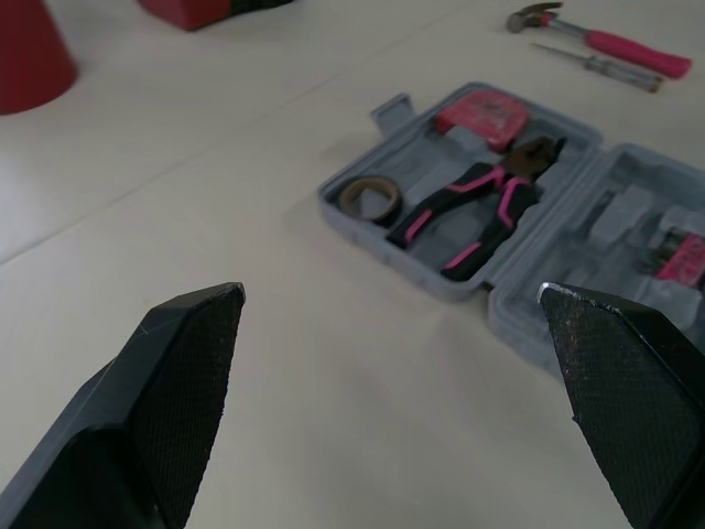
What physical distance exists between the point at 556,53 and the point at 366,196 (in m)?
0.308

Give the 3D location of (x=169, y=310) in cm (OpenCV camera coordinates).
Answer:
(-3.3, 0.8, 7.5)

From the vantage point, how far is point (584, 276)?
0.251m

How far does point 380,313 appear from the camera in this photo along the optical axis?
0.252 m

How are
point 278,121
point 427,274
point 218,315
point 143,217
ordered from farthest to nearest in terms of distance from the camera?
point 278,121, point 143,217, point 427,274, point 218,315

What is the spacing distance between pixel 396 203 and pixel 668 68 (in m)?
0.340

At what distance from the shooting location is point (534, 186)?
0.290 m

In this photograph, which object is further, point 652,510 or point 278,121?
point 278,121

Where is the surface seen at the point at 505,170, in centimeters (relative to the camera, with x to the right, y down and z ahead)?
(10.1, -6.5, 29.4)

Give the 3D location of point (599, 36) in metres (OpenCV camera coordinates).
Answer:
(0.248, -0.234, 0.440)

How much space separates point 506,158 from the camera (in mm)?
306

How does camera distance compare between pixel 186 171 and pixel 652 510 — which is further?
pixel 186 171

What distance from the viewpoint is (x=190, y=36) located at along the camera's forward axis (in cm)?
47.3

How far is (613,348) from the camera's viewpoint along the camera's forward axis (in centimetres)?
7.5

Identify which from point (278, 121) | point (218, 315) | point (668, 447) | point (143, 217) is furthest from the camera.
point (278, 121)

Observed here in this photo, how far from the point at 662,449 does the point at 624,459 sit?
0.036 ft

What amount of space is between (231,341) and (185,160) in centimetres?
29.1

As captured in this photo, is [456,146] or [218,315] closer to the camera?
[218,315]

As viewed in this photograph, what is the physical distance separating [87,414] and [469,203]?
0.264m

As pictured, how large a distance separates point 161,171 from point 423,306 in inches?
9.11

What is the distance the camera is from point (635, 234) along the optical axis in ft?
0.886

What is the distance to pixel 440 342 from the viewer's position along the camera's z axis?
239mm

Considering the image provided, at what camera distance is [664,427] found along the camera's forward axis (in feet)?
0.204
